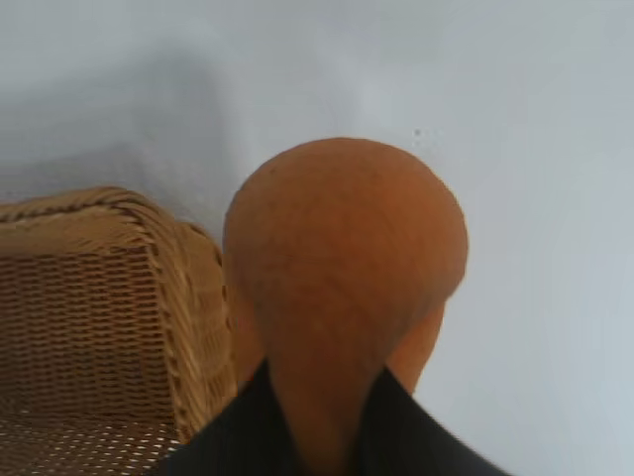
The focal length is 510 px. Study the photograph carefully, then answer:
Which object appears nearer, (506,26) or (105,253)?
(506,26)

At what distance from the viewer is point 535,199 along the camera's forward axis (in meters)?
0.269

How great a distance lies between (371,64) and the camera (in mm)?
295

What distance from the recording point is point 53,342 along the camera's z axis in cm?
38.5

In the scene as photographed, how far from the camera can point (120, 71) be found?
357mm

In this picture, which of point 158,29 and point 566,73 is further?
point 158,29

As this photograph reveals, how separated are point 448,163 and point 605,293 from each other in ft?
0.340

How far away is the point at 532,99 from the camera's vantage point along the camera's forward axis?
0.874ft

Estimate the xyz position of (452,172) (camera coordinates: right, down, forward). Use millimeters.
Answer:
(73, -30, 282)

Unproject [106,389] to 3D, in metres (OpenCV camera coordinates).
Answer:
(-0.154, 0.117, 0.370)

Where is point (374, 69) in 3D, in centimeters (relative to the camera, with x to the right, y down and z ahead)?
(3.2, -9.1, 29.4)

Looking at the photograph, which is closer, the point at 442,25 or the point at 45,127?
the point at 442,25

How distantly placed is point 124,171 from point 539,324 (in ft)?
0.930

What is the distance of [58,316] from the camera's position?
380 mm

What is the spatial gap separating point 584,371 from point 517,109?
0.141 m

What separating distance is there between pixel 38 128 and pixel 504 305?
350 mm

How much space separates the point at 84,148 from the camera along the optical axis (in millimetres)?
370

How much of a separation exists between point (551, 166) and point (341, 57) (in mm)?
132

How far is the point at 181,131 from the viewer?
34.1cm

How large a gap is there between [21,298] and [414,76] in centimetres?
33.1

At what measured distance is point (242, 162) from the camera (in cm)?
32.6
